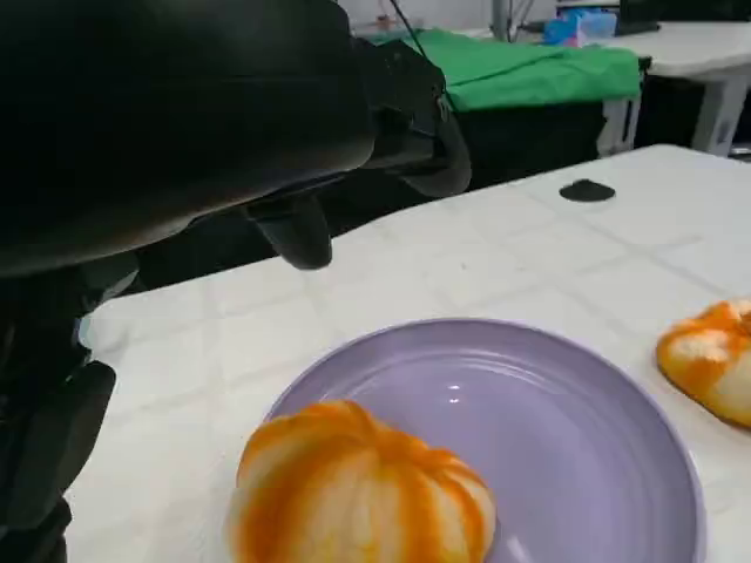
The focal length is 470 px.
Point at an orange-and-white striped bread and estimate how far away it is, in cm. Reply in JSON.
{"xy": [365, 486], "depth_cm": 16.5}
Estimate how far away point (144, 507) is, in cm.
24.1
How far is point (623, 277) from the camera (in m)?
0.37
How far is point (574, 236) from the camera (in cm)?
43.7
